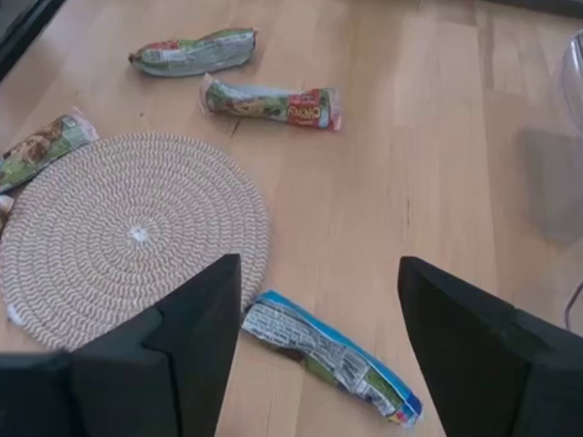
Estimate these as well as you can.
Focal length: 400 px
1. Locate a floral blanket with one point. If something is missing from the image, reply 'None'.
None
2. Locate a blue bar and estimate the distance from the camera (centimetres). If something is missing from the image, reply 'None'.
(334,361), 25.7 cm
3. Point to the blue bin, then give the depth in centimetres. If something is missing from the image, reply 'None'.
None
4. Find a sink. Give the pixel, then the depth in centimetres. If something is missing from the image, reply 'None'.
None
